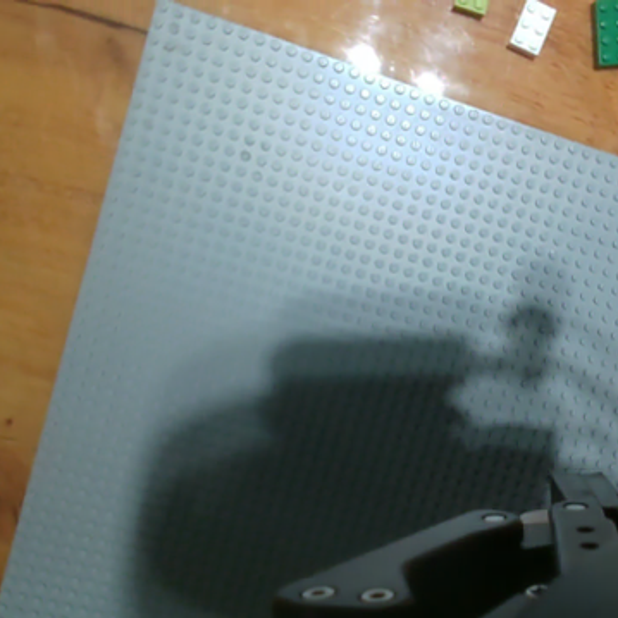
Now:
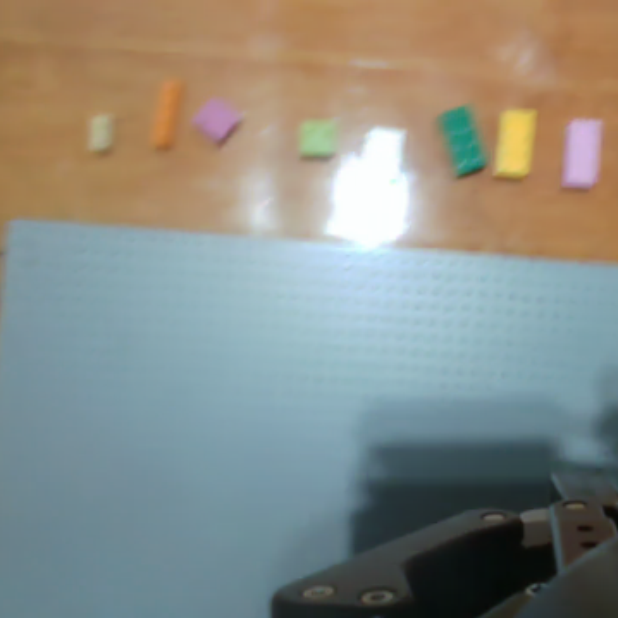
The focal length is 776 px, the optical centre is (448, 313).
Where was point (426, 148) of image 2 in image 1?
[574, 31]
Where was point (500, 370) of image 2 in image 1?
[587, 264]
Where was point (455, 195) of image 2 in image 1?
[589, 84]
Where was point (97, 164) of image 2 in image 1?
out of view
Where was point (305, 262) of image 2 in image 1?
[433, 115]
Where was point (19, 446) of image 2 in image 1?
[127, 223]
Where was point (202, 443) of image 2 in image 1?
[299, 263]
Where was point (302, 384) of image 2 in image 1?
[403, 231]
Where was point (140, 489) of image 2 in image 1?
[232, 292]
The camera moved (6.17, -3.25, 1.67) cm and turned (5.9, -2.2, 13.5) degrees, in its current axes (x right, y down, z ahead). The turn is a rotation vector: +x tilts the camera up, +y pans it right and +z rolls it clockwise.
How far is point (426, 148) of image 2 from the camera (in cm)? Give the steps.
In image 1: (574, 31)
Lens distortion: small
Corrected for the turn = (574, 31) rotated by (-5.9, 2.2, -13.5) degrees = (541, 92)
Disparity in x = 541 − 426 = 115 px
Pixels from centre = 541 − 448 = 93 px
Depth = (focal length × move right − pixels from centre × move ahead) / disparity = (776 × 6.17 − 93 × 1.67) / 115 = (4787.92 − 155.31) / 115 = 4632.61 / 115 = 40.3 cm
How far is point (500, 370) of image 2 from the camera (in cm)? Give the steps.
In image 1: (587, 264)
Lens distortion: small
Corrected for the turn = (587, 264) rotated by (-5.9, 2.2, -13.5) degrees = (611, 308)
Disparity in x = 611 − 500 = 111 px
Pixels from centre = 611 − 448 = 163 px
Depth = (focal length × move right − pixels from centre × move ahead) / disparity = (776 × 6.17 − 163 × 1.67) / 111 = (4787.92 − 272.21) / 111 = 4515.71 / 111 = 40.7 cm
